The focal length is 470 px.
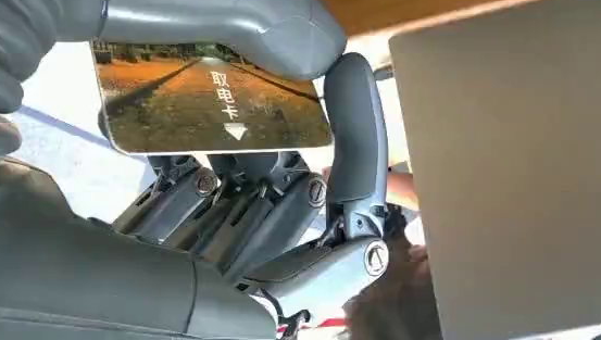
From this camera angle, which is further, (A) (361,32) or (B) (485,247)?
(B) (485,247)

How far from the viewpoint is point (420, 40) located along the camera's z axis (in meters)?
0.36

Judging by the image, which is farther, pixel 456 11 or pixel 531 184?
pixel 531 184

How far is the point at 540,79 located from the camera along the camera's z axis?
29.5 centimetres

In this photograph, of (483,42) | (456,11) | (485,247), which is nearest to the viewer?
(456,11)

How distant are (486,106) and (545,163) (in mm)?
57

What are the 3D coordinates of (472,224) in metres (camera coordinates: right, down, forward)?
(0.099, 0.031, 0.263)

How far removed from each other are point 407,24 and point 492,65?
0.17 metres

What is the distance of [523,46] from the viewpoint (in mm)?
314

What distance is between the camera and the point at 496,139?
285mm

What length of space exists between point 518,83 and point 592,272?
13.4 centimetres

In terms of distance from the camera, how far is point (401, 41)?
0.36m

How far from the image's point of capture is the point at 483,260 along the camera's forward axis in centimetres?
25.1

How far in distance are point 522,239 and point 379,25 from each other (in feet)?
0.48

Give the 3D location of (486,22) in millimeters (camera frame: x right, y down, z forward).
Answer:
(140, -111, 340)

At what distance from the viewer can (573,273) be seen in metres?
0.23

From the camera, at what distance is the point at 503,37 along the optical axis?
32.5 cm
